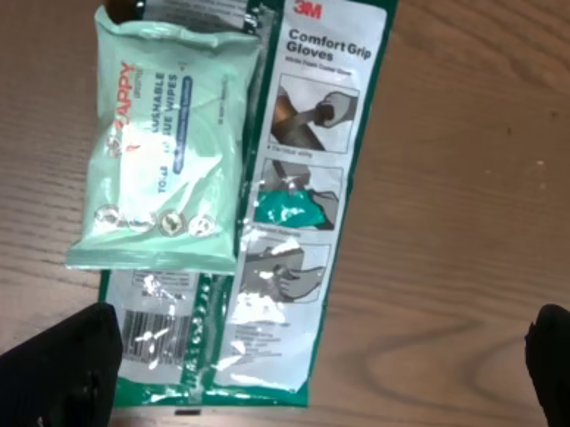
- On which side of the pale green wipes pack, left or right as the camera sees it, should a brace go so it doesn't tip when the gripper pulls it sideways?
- right
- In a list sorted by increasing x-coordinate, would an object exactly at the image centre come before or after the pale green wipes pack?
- after
